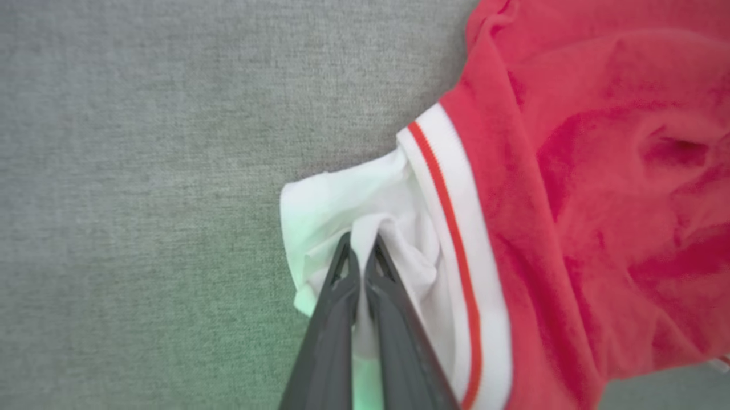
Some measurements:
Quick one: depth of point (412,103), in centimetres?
It's roughly 11.0cm from the lens.
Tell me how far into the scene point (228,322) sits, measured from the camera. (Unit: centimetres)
The depth is 10.2cm.
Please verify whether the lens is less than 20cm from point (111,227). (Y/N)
Y
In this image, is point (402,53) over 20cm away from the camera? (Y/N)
N
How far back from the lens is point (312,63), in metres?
Roughly 0.107m from the viewpoint.
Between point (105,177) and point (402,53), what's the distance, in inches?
Somewhere around 4.7in.
